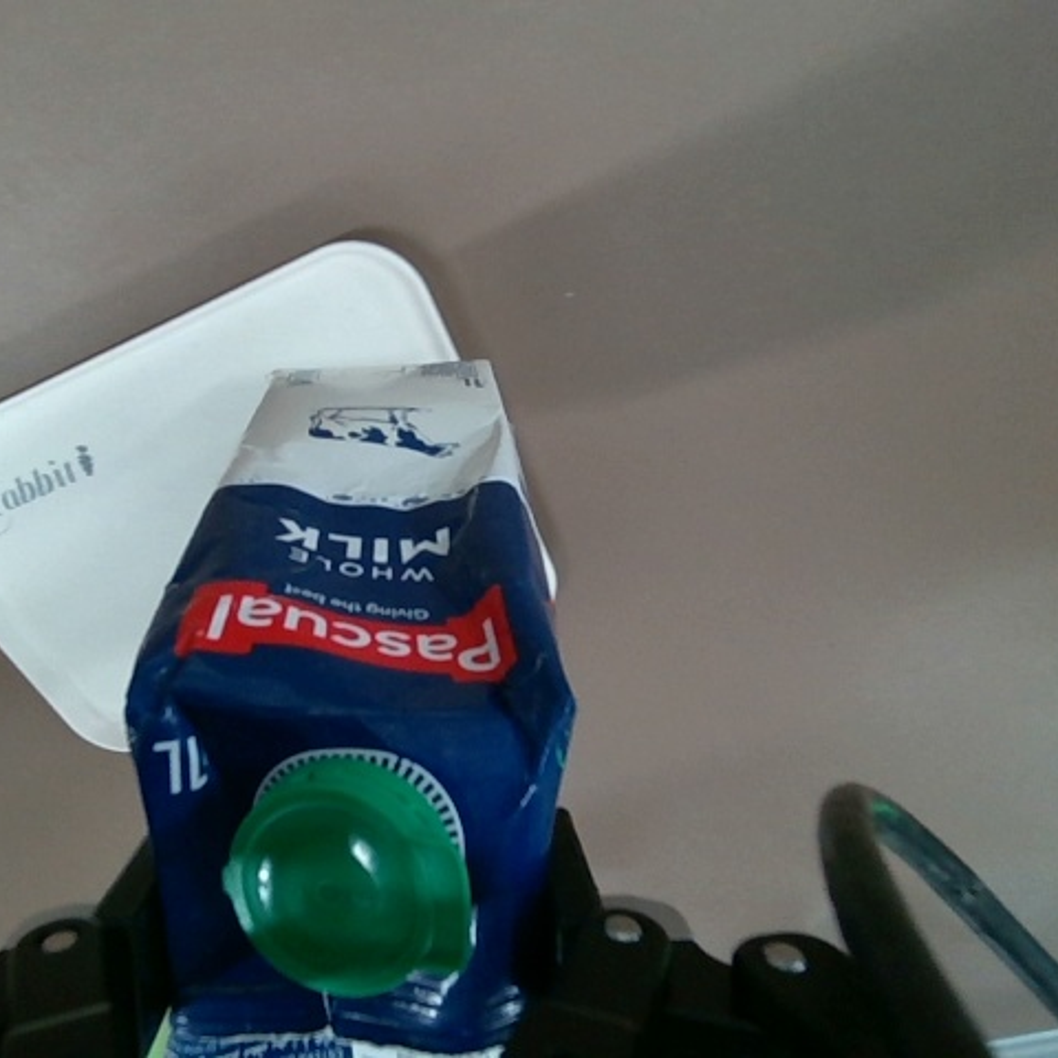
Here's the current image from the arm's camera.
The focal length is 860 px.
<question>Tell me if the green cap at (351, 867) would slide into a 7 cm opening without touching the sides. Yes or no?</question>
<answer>Yes.</answer>
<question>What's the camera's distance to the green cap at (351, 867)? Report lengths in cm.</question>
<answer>11.3 cm.</answer>
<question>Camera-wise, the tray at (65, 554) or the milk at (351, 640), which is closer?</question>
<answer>The milk.</answer>
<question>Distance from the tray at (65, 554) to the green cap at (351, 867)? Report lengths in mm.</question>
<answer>384 mm.</answer>
